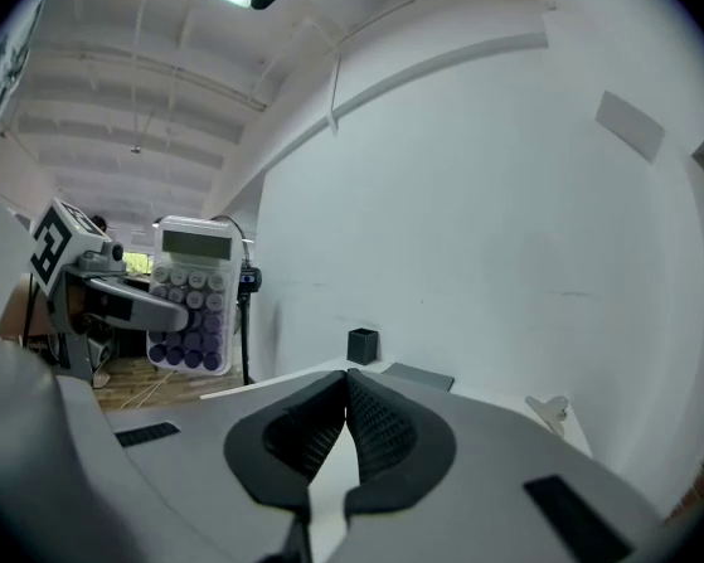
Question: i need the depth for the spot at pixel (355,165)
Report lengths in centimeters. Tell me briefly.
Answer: From the viewpoint of this photo, the spot at pixel (355,165) is 89.4 cm away.

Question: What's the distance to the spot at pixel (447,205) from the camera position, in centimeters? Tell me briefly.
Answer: In this image, the depth of the spot at pixel (447,205) is roughly 60.9 cm.

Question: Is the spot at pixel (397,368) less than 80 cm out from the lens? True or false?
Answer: true

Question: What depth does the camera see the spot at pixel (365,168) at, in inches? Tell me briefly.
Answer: The range from the camera to the spot at pixel (365,168) is 33.4 in.

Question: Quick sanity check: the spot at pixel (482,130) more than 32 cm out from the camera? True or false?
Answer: true

